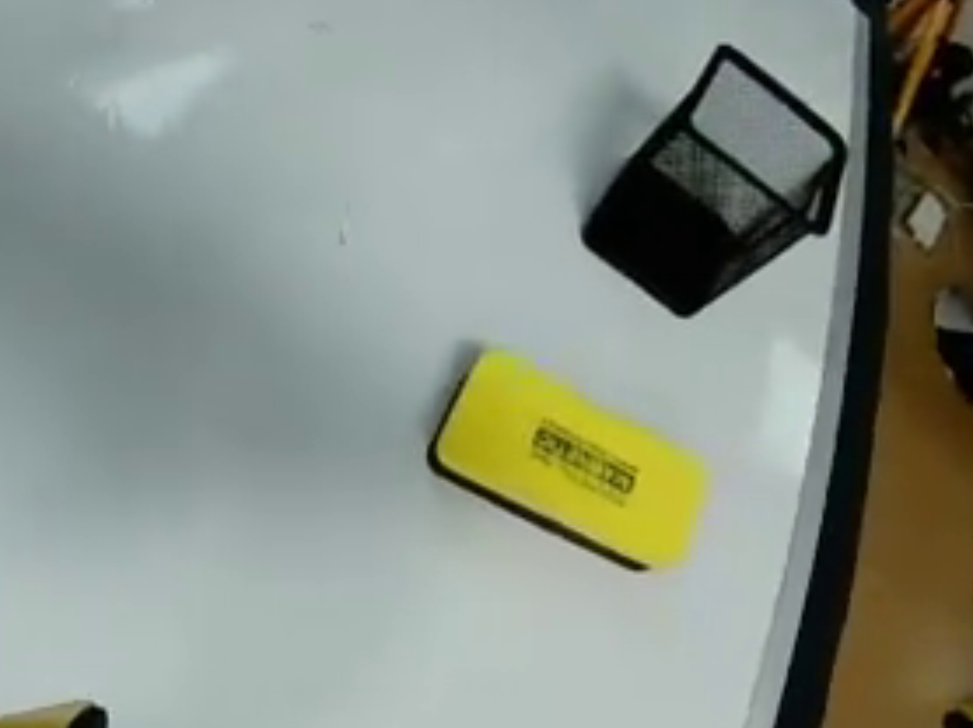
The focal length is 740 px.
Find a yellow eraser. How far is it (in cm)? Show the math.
Position in the image: (565, 463)
Edge pixels: (452, 402), (696, 524)
Apparent size = √((696 − 452)² + (524 − 402)²) = 273 px
True size ≈ 11.2 cm
Depth = focal length × true size ÷ apparent size = 740 × 11.2 ÷ 273 = 30.4 cm
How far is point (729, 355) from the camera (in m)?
0.37
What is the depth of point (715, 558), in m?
0.33
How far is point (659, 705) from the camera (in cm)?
29.3
